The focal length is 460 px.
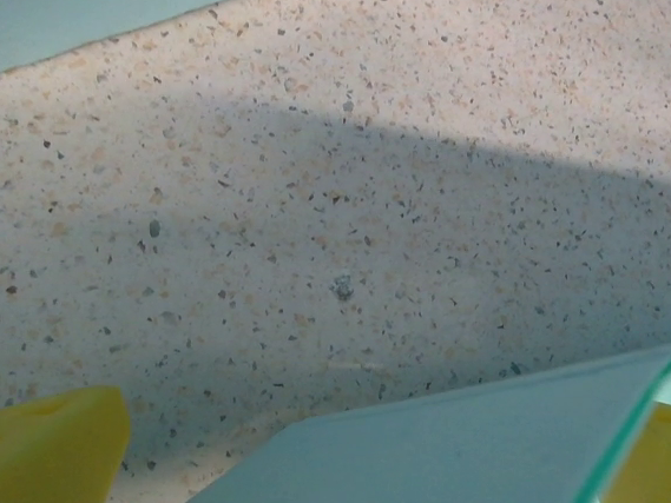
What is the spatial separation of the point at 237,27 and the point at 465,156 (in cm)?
10.3

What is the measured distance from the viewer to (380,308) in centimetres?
16.0

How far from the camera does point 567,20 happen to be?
0.754 feet

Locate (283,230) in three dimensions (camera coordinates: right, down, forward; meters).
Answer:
(-0.018, -0.007, 0.157)

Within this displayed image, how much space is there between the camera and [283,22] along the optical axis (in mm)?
179

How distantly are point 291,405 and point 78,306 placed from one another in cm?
6.9

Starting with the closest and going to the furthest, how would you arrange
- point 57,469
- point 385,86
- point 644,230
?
point 57,469 → point 385,86 → point 644,230

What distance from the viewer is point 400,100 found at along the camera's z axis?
0.19 meters

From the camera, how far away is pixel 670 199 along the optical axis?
21.8cm

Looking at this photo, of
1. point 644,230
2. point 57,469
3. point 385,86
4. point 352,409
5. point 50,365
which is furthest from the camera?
point 644,230

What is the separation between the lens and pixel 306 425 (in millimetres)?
139

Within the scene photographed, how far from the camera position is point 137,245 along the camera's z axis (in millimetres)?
142

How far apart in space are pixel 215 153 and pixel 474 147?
105mm

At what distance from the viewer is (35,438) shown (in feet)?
0.23

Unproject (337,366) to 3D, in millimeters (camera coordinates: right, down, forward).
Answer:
(1, 38, 151)

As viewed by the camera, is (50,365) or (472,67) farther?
(472,67)

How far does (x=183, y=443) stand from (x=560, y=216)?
16.9 cm

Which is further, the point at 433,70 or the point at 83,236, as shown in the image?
the point at 433,70

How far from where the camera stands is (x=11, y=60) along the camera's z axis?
14.1cm

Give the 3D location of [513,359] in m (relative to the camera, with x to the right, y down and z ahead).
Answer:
(0.067, 0.041, 0.170)

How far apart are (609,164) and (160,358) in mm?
209

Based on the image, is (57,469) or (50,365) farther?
(50,365)

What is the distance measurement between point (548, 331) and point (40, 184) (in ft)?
0.61
